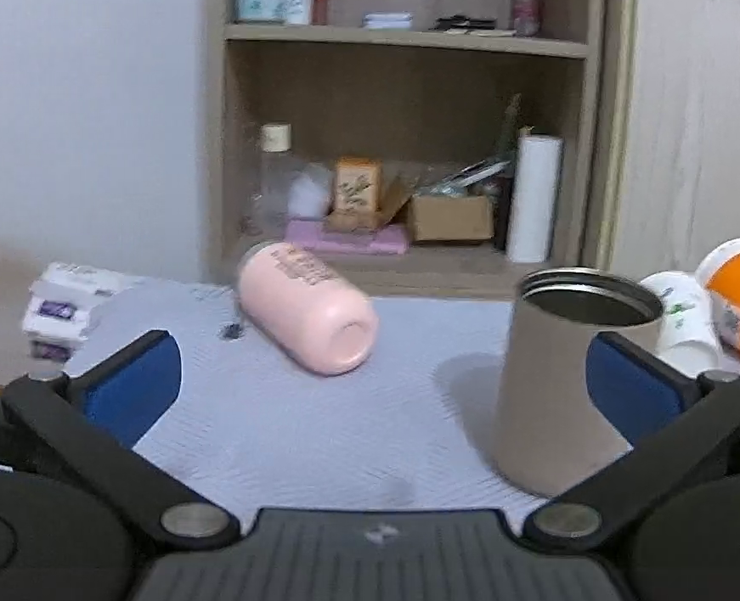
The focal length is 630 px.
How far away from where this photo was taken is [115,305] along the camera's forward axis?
19.21 inches

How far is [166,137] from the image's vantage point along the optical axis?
111.2cm

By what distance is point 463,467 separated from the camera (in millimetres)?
333

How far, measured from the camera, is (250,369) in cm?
41.2

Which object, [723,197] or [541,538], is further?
[723,197]

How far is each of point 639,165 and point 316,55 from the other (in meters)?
0.542

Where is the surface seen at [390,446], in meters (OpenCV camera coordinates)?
(0.011, 0.082, 0.348)

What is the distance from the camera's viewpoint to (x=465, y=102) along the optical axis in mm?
996

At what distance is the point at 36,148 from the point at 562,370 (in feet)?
3.843

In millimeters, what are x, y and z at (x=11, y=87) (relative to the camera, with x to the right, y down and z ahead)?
(-720, -396, 1063)

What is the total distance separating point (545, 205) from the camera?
854 mm

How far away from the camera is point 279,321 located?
1.358ft

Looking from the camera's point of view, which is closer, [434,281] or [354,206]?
[434,281]

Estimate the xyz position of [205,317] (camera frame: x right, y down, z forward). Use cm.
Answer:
(-12.7, 1.5, 47.9)

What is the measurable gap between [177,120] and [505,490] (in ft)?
3.244

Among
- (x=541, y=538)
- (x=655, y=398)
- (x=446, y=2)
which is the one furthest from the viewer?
(x=446, y=2)

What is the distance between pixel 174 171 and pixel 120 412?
1.102 meters

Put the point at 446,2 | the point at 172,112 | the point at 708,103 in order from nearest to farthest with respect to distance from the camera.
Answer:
1. the point at 708,103
2. the point at 446,2
3. the point at 172,112

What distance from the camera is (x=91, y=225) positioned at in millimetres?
1177

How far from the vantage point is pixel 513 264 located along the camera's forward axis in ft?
2.896

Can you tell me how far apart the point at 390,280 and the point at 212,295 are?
0.343 meters

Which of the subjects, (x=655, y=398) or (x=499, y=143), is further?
(x=499, y=143)

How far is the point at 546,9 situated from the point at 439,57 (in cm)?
19.3
